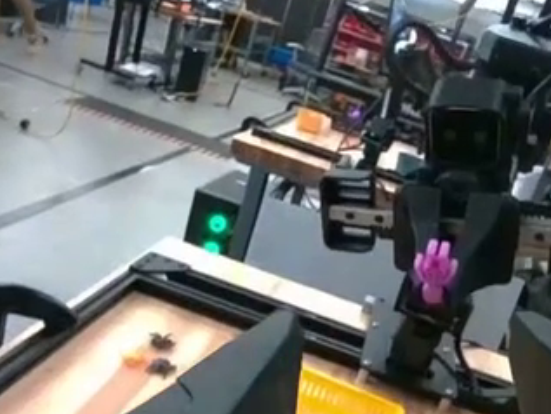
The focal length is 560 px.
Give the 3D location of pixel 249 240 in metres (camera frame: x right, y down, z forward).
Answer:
(-0.077, 0.110, 1.832)

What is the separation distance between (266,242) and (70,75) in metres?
4.574

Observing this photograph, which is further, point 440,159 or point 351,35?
point 351,35

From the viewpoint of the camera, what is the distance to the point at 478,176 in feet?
1.133

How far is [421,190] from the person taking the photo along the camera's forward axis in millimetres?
340

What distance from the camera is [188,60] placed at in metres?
5.801

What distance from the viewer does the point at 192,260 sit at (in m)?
0.839

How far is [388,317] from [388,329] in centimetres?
3.6

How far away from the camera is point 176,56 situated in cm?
585.7

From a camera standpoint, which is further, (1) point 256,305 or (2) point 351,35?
(2) point 351,35

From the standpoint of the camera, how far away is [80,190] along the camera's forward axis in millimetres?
3346

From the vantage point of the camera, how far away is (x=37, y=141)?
389.2 cm

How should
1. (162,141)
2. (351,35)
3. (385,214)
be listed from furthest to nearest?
1. (162,141)
2. (351,35)
3. (385,214)

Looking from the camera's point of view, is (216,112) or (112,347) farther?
(216,112)

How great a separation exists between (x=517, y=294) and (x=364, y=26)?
8.177 ft

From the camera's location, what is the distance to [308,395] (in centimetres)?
56.6

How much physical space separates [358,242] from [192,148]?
4416 millimetres

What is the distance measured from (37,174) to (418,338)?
10.159 ft

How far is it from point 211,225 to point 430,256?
2.053 metres

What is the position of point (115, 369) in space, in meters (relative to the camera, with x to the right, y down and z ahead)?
(-0.160, 0.166, 0.592)

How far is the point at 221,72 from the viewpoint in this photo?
19.076 feet

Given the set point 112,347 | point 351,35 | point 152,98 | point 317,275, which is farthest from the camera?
point 152,98

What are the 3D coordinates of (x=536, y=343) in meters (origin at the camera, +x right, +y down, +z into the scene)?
(0.042, 0.022, 0.085)
